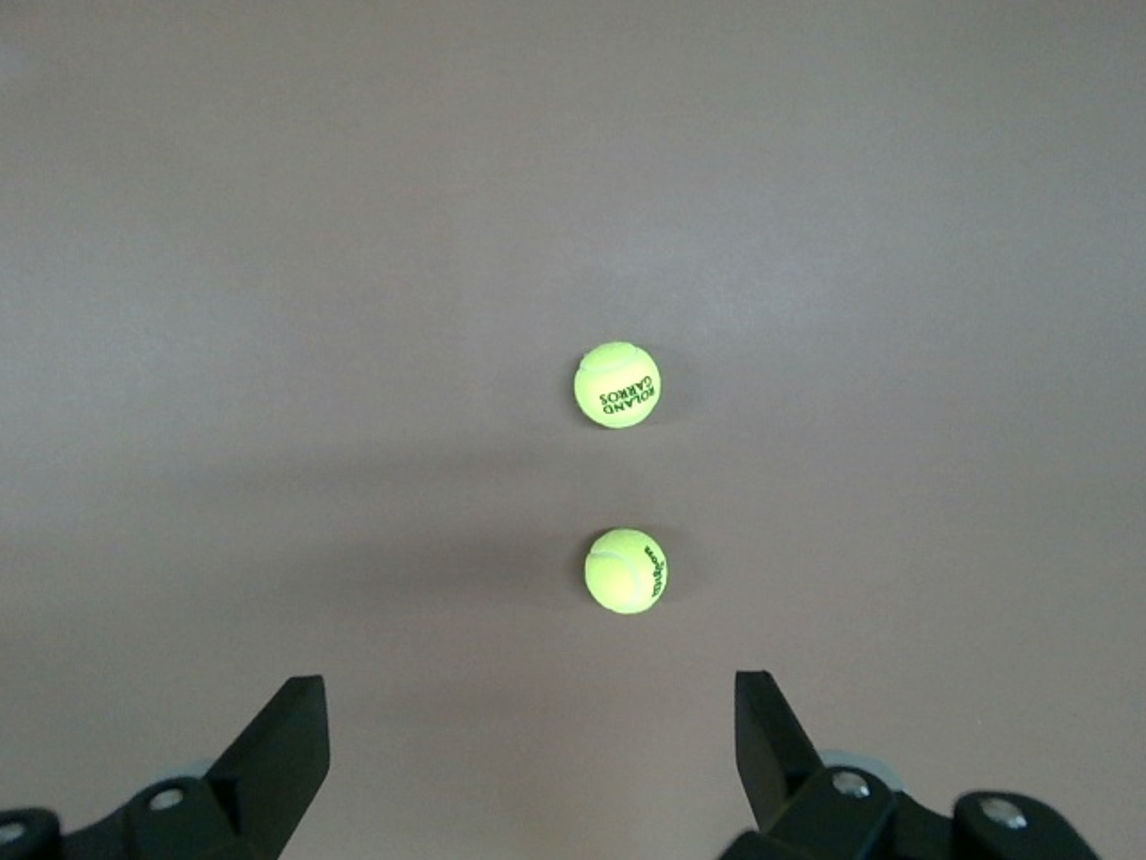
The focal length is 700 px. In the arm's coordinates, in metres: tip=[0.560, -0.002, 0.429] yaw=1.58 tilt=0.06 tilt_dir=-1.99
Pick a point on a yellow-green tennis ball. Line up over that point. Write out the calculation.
Yellow-green tennis ball: pixel (618, 377)
Going straight down, the gripper lands at: (585, 456)
Error right in the picture ≈ 0.028 m
Error up in the picture ≈ 0.068 m
Picture right, in the arm's axes = (cos(yaw), sin(yaw)) = (cos(1.58), sin(1.58)) = (-0.009, 1.000)
Picture up, in the arm's axes = (-sin(yaw), cos(yaw)) = (-1.000, -0.009)
Move = error right × picture right + error up × picture up = 0.028 × (-0.009, 1.000) + 0.068 × (-1.000, -0.009) = (-0.068, 0.027) m
Goal = tip + move = (0.560, -0.002) + (-0.068, 0.027) = (0.492, 0.025) m
Length of the move = √((-0.068)² + 0.027²) = 0.073 m
Lined up to begin with (within 0.02 m)? 0.073 ≥ 0.02, so no
